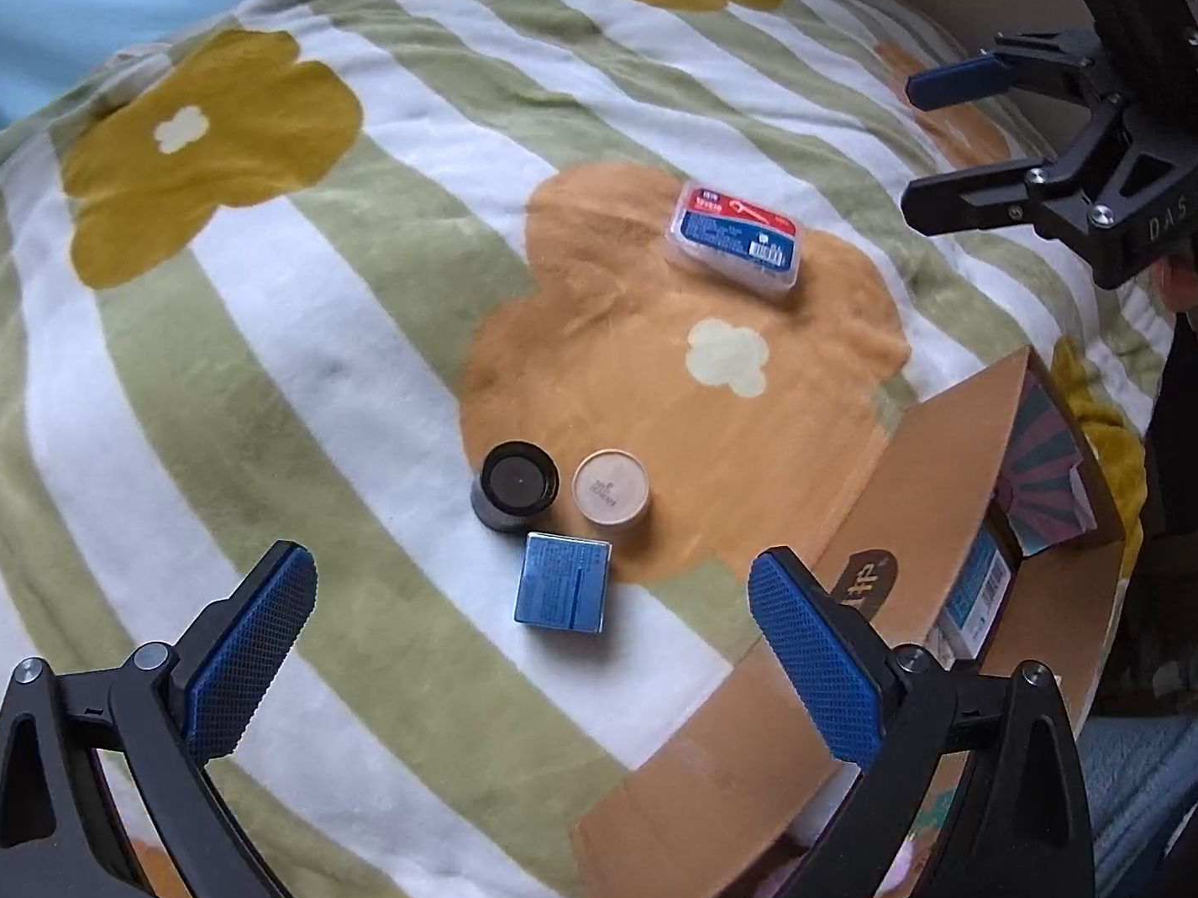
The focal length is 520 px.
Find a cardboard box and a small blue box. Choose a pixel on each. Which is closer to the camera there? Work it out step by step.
Cardboard box: at (666, 848), depth ≈ 13.0 cm
Small blue box: at (564, 583), depth ≈ 20.2 cm
Depths: 13.0 < 20.2
Answer: cardboard box
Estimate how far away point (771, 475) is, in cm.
24.9
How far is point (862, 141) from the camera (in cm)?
34.2
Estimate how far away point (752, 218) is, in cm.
27.3
